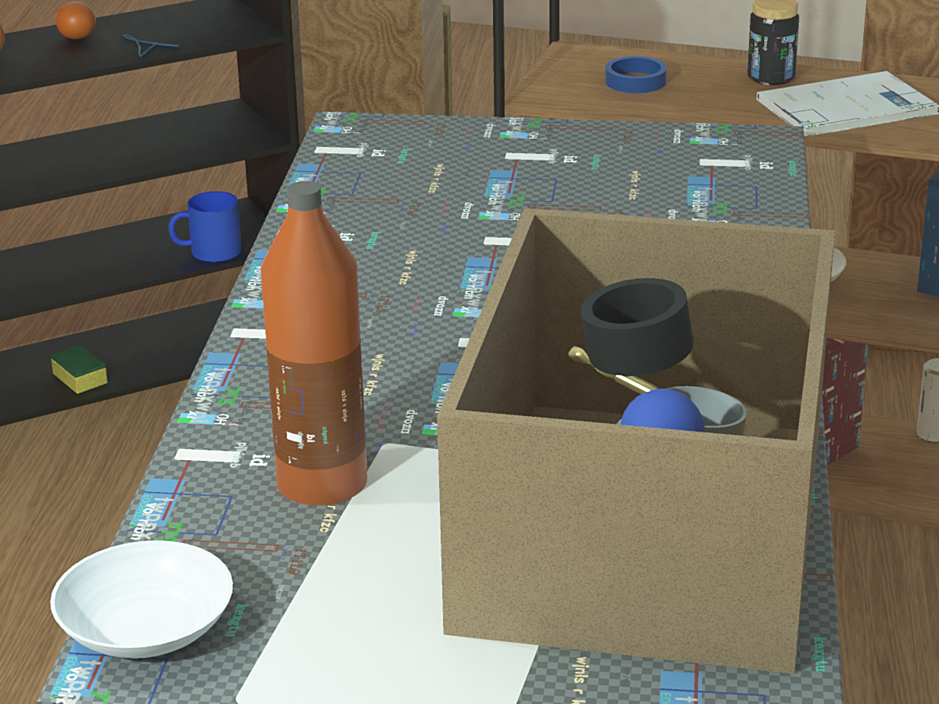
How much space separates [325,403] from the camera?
1862 mm

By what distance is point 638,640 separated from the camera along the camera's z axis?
1697 millimetres

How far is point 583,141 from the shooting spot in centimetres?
266.3

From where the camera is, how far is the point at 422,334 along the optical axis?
7.244 ft

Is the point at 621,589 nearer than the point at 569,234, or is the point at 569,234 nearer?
the point at 621,589

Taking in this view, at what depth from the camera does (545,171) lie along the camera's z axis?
8.468 ft

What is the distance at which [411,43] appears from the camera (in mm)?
3309

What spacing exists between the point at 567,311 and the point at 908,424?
4.927 feet

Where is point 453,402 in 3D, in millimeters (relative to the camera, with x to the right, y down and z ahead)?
(-13, 41, 1647)

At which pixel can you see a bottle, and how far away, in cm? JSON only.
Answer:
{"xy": [314, 356], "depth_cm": 183.6}

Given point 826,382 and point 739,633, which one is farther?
point 826,382

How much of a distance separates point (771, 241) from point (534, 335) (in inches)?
10.21

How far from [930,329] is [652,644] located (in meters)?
1.443

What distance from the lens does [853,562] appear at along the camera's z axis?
3.027 m

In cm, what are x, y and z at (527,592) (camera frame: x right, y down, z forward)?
(4.9, 20.3, 169.6)

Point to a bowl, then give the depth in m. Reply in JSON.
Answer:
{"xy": [142, 598], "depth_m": 1.783}

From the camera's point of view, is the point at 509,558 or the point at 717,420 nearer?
the point at 509,558

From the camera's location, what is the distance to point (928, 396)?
326.3 centimetres

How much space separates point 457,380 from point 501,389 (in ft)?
0.579
